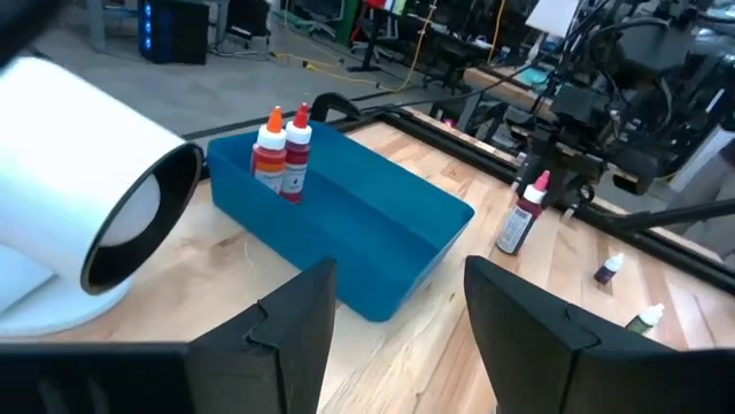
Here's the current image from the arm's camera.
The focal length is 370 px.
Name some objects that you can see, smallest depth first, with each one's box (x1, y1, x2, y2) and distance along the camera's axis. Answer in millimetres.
white cylinder: [0, 57, 203, 330]; 186 mm
red glue bottle: [250, 107, 287, 192]; 372 mm
red glue bottle: [280, 103, 312, 204]; 393 mm
small green bottle: [625, 304, 665, 335]; 428 mm
teal plastic bin: [208, 122, 474, 321]; 473 mm
red glue bottle: [496, 170, 549, 255]; 488 mm
black computer tower: [138, 0, 209, 64]; 2842 mm

